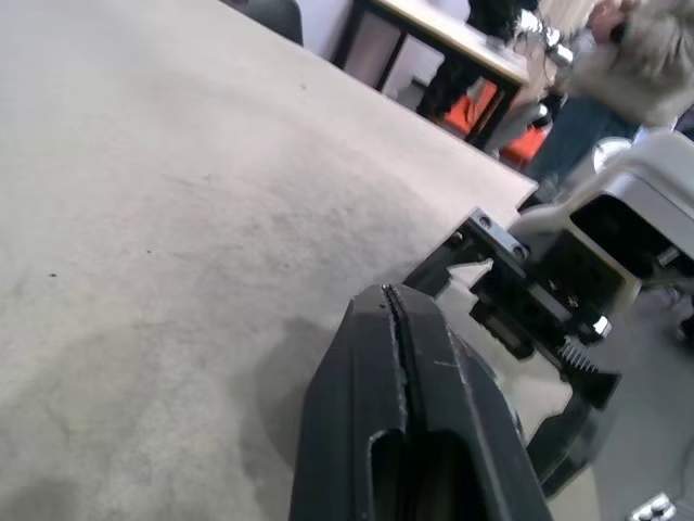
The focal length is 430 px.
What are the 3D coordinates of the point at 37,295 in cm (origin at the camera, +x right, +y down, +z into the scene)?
(-12.1, 1.4, 16.5)

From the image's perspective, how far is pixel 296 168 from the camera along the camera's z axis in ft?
1.100

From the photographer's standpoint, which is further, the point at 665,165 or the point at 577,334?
the point at 577,334

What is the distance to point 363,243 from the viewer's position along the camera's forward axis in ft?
0.961

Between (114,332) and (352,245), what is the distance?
0.517 ft

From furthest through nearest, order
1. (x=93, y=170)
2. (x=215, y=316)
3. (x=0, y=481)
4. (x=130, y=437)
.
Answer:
(x=93, y=170), (x=215, y=316), (x=130, y=437), (x=0, y=481)

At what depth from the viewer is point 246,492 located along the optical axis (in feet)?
0.469

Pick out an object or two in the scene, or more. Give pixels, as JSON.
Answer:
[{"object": "person", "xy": [618, 65]}]

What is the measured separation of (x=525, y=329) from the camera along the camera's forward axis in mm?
187

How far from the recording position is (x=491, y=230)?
0.178 m

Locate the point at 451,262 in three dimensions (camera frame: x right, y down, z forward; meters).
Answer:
(0.045, 0.000, 0.185)

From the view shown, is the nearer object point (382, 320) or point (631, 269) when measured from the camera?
point (382, 320)

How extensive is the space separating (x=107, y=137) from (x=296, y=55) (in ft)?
1.287

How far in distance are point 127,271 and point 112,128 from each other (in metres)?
0.131

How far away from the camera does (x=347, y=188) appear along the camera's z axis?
346mm

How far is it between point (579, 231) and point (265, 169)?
0.716 ft

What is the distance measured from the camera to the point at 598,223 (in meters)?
0.156

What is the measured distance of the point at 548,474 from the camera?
14.1cm
